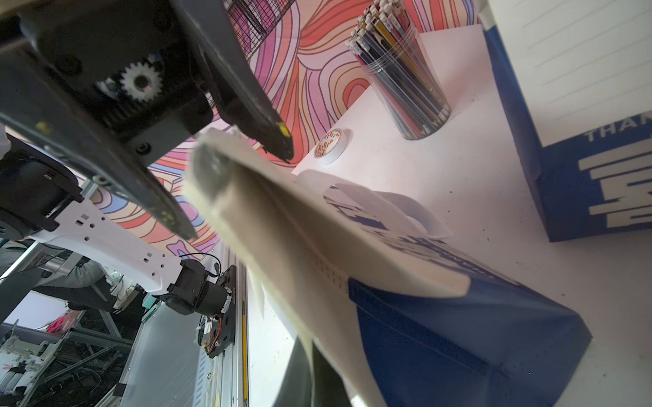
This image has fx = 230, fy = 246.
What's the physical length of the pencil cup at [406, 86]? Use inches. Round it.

6 in

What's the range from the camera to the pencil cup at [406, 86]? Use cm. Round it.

34 cm

